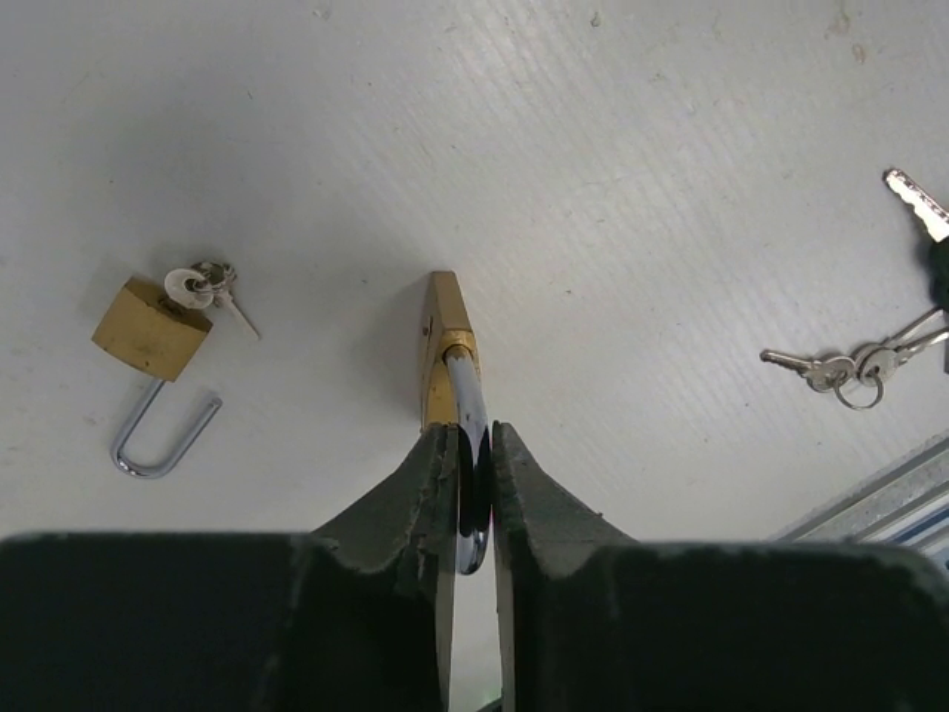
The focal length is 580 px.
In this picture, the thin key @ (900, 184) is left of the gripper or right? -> right
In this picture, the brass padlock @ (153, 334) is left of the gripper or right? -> left
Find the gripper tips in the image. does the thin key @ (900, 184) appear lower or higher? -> higher
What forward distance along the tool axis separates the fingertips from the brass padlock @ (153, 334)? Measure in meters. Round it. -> 0.05 m
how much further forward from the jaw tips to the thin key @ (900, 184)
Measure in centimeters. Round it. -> 11 cm
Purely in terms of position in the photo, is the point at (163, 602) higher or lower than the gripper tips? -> lower
